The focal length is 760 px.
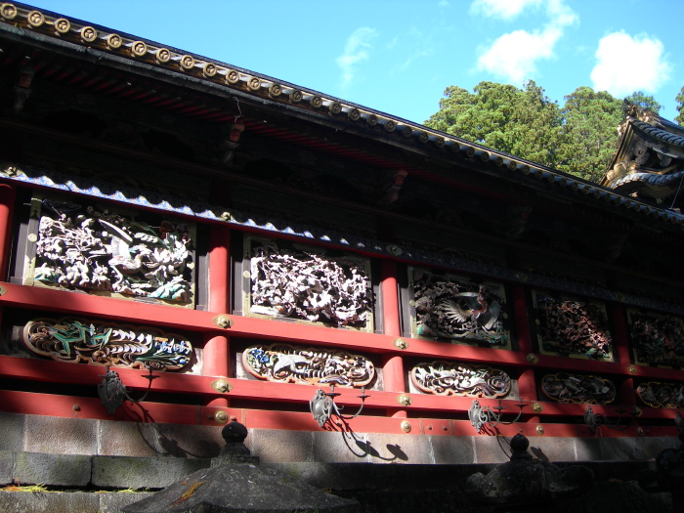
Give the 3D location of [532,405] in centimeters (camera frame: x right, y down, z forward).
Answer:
(286, 223, 1149)

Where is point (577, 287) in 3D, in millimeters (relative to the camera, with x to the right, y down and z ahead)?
(4045, 538, 13148)

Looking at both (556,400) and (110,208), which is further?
(556,400)

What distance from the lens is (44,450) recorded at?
740 centimetres

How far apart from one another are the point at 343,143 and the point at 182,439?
4.24m

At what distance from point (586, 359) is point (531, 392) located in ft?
5.28

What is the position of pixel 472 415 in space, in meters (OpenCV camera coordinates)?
(1.84, 2.24, 10.77)

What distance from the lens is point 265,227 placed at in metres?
10.1

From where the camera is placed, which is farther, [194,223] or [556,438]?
[556,438]

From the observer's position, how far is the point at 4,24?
736cm

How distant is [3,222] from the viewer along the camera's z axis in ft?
27.1

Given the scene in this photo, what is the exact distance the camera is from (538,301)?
12672 millimetres

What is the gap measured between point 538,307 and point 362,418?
4273 millimetres

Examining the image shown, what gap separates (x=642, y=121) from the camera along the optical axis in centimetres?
1948

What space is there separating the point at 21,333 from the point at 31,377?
52 cm

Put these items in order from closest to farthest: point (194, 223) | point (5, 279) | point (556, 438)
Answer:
point (5, 279)
point (194, 223)
point (556, 438)

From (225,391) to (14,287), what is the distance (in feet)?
8.42

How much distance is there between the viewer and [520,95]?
34.9m

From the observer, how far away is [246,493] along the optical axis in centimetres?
528

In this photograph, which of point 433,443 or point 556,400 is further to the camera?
point 556,400

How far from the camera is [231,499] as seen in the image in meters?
5.14

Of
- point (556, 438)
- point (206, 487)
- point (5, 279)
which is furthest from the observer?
point (556, 438)

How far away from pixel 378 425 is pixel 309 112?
411 cm
